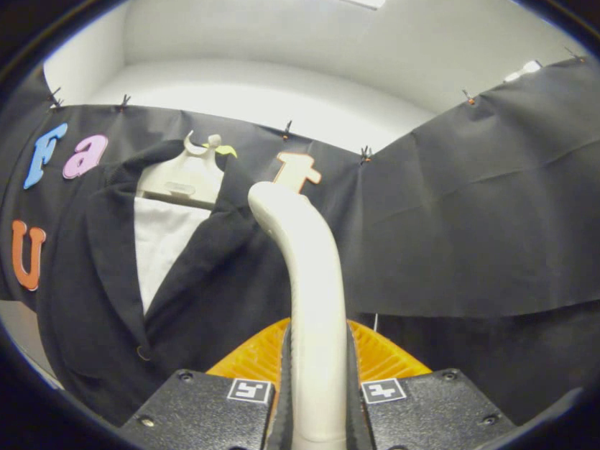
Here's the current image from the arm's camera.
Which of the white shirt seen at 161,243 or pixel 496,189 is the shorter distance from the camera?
The closer one is the white shirt seen at 161,243.

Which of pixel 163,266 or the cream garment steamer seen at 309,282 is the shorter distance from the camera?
The closer one is the cream garment steamer seen at 309,282.

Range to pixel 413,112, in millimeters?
That's 1607 millimeters.

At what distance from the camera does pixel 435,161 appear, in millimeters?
Somewhere near 605 millimeters.

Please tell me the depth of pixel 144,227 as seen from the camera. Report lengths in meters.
Approximately 0.246 meters.

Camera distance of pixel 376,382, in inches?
Looks like 2.5 inches.

